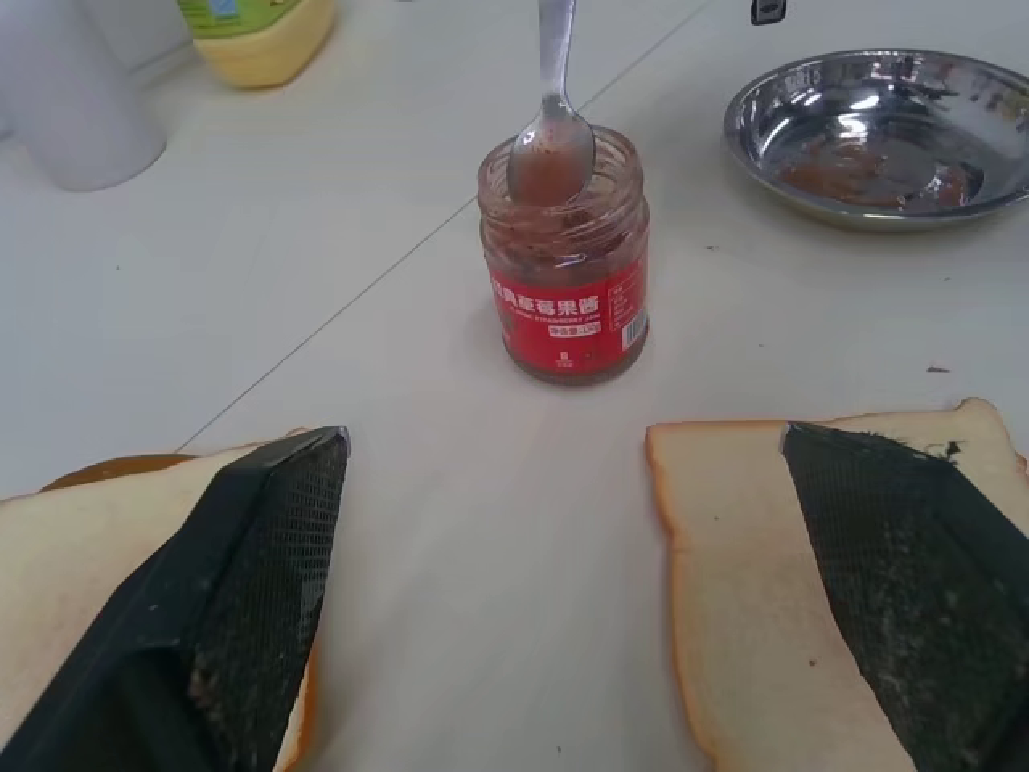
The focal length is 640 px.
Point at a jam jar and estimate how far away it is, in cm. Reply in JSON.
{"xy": [566, 264], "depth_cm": 19.9}
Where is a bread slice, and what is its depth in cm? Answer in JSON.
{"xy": [777, 695], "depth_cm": 15.5}
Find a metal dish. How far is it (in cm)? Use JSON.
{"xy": [877, 140], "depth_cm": 30.2}
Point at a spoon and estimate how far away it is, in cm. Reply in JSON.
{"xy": [552, 156], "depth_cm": 19.1}
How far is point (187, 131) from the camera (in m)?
0.442
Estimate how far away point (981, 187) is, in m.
0.270
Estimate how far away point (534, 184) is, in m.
0.192
